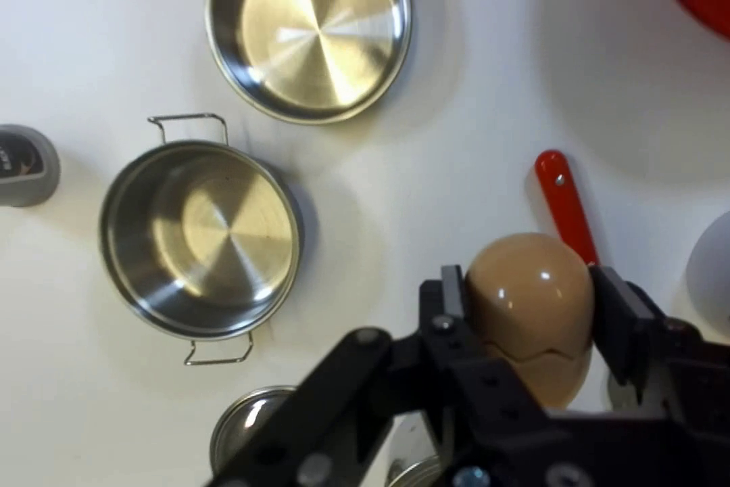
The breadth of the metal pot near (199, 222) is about 0.103 metres.
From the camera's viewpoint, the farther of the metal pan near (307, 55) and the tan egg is the metal pan.
